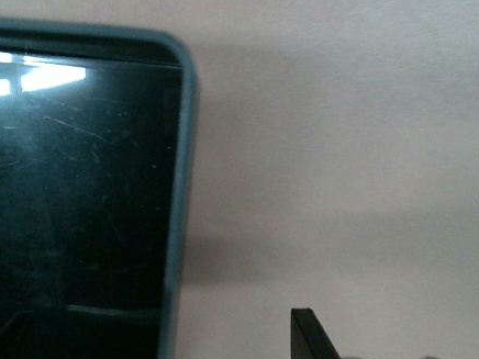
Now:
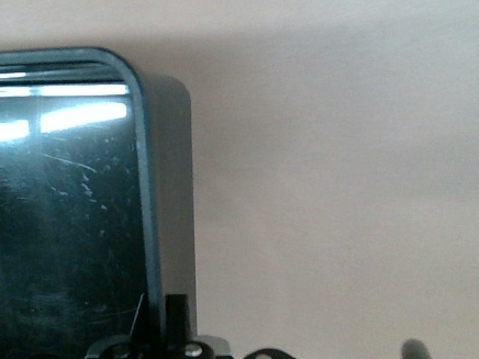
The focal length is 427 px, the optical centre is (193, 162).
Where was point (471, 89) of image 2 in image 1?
out of view
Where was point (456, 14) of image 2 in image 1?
out of view
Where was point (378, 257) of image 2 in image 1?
out of view
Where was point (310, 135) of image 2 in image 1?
out of view
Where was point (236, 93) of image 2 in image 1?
out of view
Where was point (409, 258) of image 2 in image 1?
out of view
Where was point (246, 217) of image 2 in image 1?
out of view
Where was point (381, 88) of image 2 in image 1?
out of view
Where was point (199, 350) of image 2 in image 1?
on the gripper
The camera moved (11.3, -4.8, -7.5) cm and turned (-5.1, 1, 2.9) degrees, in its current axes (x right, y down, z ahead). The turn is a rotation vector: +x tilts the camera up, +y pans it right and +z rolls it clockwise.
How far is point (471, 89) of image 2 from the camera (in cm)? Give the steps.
In image 1: out of view, so can't triangulate
Depth by eye ≈ 25.9 cm
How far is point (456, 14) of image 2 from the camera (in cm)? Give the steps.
In image 1: out of view, so can't triangulate
Depth by eye ≈ 24.9 cm
